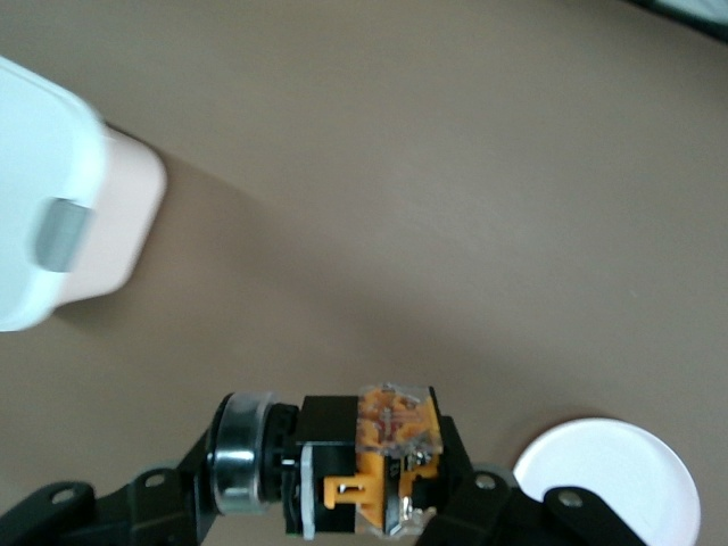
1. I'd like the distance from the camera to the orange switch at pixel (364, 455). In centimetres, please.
About 11.9 cm from the camera.
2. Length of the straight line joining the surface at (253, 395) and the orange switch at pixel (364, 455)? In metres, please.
Around 0.042 m, point to point.
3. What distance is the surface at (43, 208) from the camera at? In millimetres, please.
It's roughly 390 mm from the lens.
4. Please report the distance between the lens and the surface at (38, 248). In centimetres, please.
Maybe 39.3 cm.
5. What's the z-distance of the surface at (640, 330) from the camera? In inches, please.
That's 18.3 in.
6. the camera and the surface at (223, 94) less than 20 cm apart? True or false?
false
